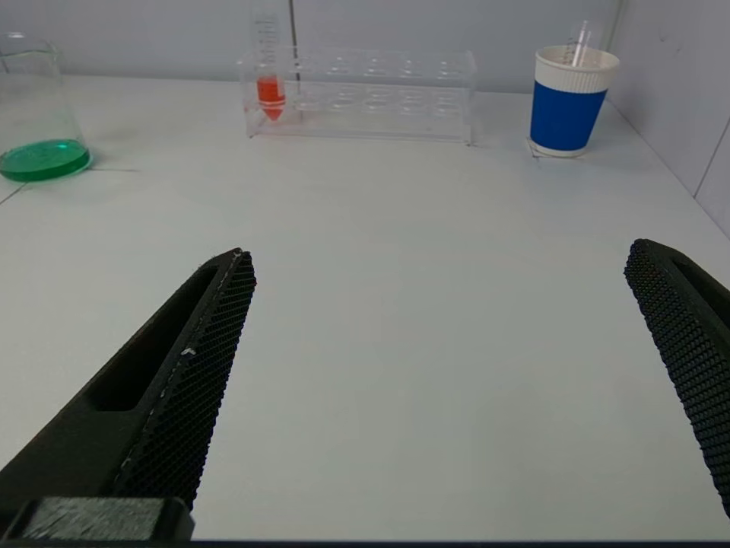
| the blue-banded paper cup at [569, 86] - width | 2.5 inches |
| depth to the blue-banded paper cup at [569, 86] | 17.8 inches |
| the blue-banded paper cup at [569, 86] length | 3.5 inches |
